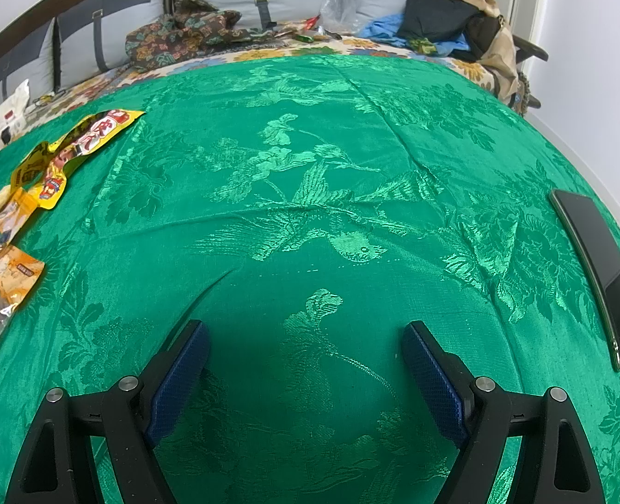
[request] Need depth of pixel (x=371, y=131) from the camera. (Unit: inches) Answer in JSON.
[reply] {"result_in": 8.8}
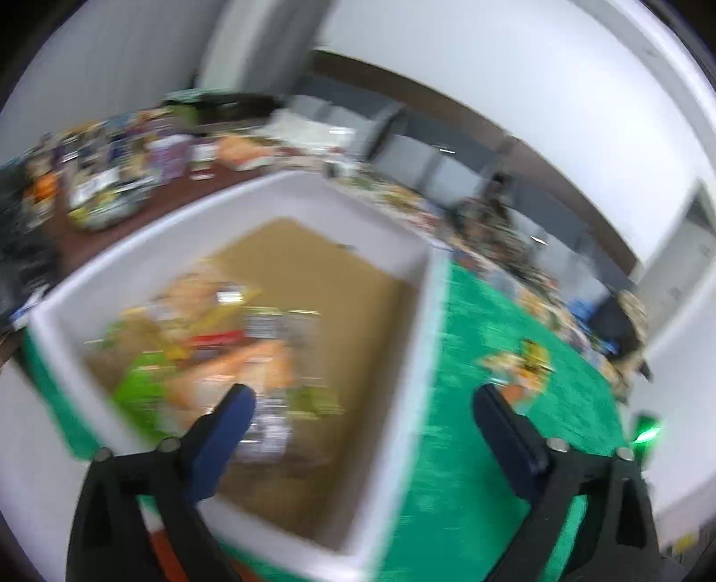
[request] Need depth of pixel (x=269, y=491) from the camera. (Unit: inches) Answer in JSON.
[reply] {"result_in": 7.6}
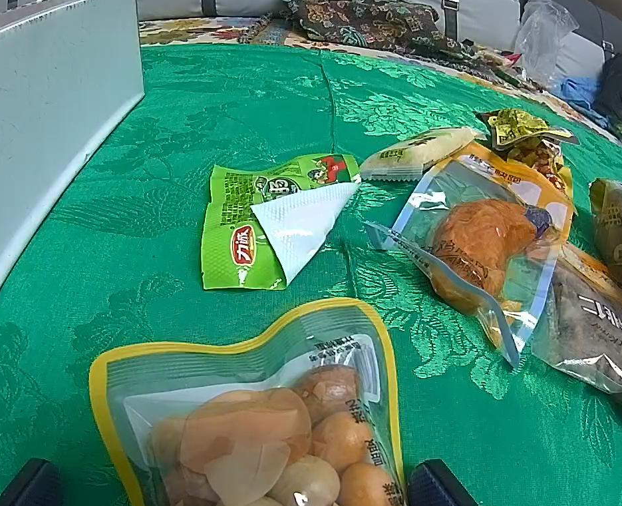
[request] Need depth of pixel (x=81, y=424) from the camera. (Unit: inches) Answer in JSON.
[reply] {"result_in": 4.0}
